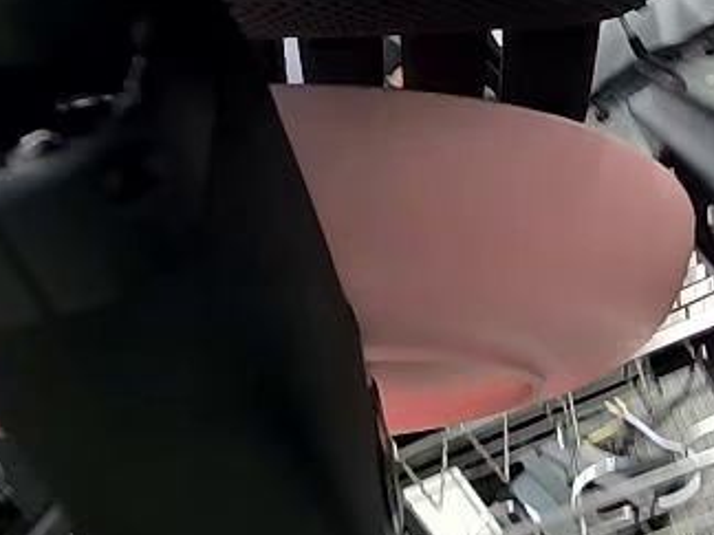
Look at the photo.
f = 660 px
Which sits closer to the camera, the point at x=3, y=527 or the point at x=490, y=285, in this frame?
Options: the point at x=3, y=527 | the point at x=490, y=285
the point at x=490, y=285
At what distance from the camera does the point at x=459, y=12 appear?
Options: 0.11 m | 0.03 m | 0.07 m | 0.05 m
0.07 m
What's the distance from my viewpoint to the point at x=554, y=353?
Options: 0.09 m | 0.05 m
0.09 m
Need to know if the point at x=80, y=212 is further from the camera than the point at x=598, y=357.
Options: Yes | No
No
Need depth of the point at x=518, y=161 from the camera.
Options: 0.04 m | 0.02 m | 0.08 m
0.08 m
